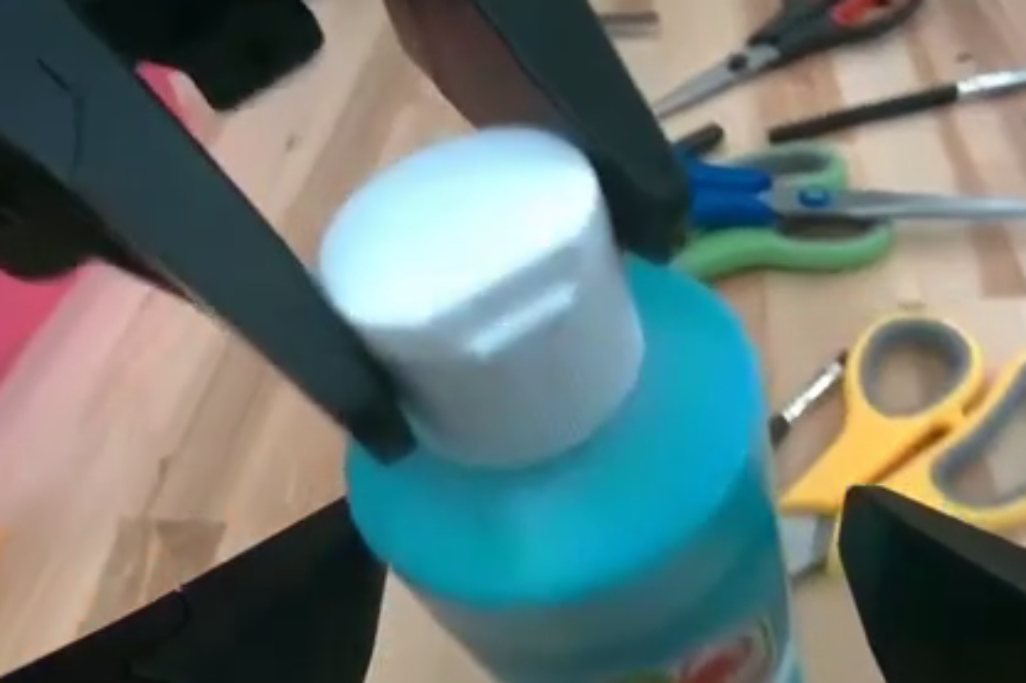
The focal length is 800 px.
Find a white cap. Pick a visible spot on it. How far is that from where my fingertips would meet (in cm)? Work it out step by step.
Where the fingertips would meet: pixel (629, 524), depth: about 11.0 cm
White cap: pixel (469, 260), depth: about 7.4 cm
Forward = object depth - fingertip depth = 7.4 - 11.0 = -3.6 cm
Right of the fingertips: about -1.8 cm
Down from the fingertips: about -3.1 cm
Straight-line distance = sqrt(forward^2 + right^2 + down^2) = sqrt((-3.6)^2 + (-1.8)^2 + (-3.1)^2) = 5.1 cm
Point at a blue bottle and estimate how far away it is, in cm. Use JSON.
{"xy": [568, 521], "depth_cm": 8.1}
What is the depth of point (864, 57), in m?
0.391
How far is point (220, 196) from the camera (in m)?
0.082
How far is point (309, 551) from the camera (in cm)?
8.2
